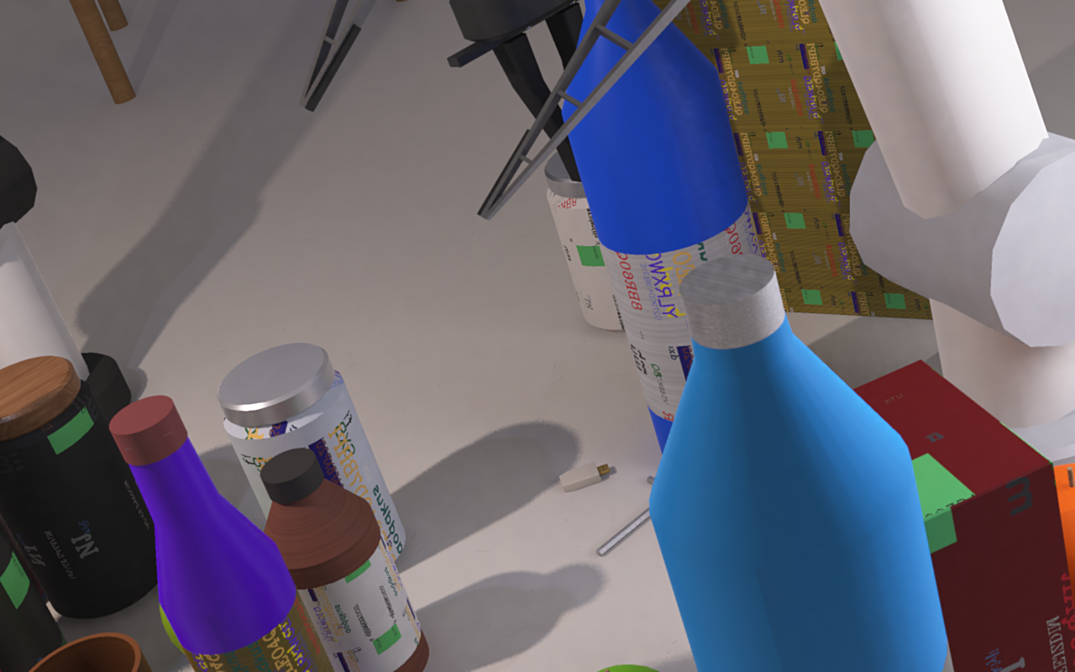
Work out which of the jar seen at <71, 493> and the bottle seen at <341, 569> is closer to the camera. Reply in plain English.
Between the jar seen at <71, 493> and the bottle seen at <341, 569>, the lens is nearest to the bottle.
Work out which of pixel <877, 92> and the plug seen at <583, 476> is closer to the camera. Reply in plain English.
Between pixel <877, 92> and the plug seen at <583, 476>, the lens is nearest to pixel <877, 92>.
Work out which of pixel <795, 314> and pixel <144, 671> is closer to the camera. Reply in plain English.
Between pixel <795, 314> and pixel <144, 671>, the lens is nearest to pixel <144, 671>.
